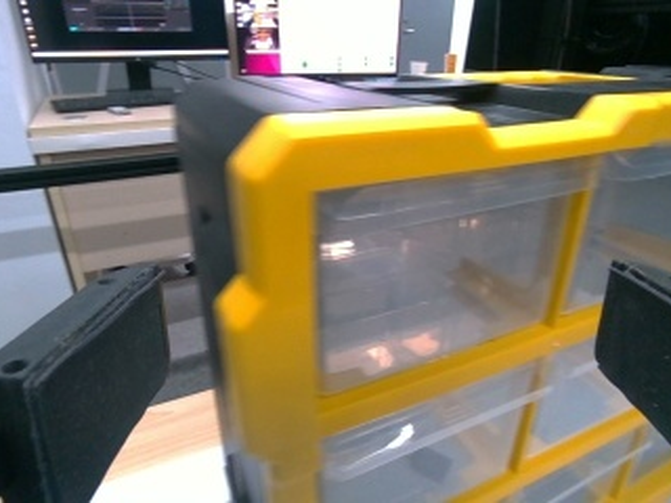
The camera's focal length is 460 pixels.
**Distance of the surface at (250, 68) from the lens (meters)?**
1.596 meters.

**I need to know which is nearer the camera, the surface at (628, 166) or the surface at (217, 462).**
The surface at (628, 166).

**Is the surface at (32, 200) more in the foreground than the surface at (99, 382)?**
No.

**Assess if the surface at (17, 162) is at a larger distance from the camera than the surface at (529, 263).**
Yes.

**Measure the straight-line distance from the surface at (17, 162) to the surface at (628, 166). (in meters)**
1.278 meters.

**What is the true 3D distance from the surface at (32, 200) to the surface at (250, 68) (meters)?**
0.832 meters.

